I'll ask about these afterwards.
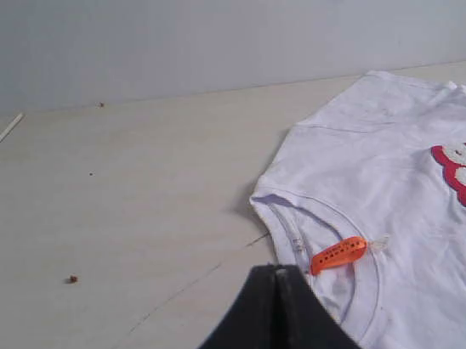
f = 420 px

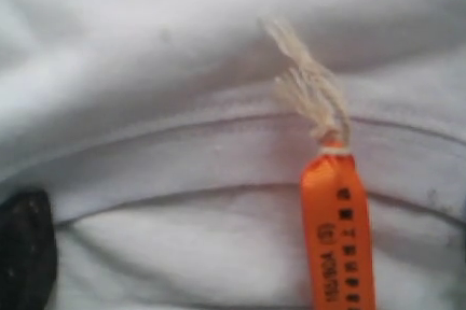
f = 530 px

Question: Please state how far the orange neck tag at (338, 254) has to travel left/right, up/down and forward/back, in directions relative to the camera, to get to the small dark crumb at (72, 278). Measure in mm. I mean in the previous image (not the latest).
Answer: Left by 227 millimeters, down by 24 millimeters and forward by 24 millimeters.

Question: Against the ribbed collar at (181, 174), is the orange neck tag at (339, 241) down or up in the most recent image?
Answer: Down.

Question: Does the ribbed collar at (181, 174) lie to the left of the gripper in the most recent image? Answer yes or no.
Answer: Yes.

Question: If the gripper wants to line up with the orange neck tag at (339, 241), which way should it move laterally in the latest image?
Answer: Right.

